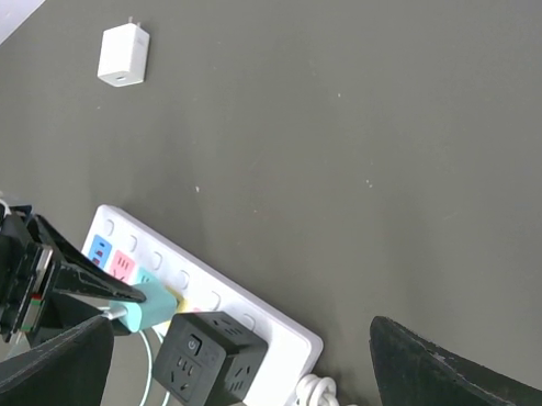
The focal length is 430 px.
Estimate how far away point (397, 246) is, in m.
0.34
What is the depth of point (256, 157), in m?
0.42
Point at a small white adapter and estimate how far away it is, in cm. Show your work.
Pixel: (125, 43)
Opposite edges: (119, 85), (128, 22)
Span in pixels = sqrt((128 - 119)^2 + (85 - 22)^2) = 64 px
Physical span ≈ 7.1 cm
Distance from the camera = focal length * physical span / span in pixels = 430 * 7.1 / 64 = 47.7 cm
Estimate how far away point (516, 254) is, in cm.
29.5
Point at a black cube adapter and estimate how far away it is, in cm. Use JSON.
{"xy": [209, 361], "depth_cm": 31.7}
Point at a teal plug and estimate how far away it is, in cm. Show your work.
Pixel: (143, 315)
Opposite edges: (123, 322), (168, 291)
Span in pixels = sqrt((168 - 123)^2 + (322 - 291)^2) = 55 px
Physical span ≈ 4.9 cm
Distance from the camera = focal length * physical span / span in pixels = 430 * 4.9 / 55 = 38.3 cm
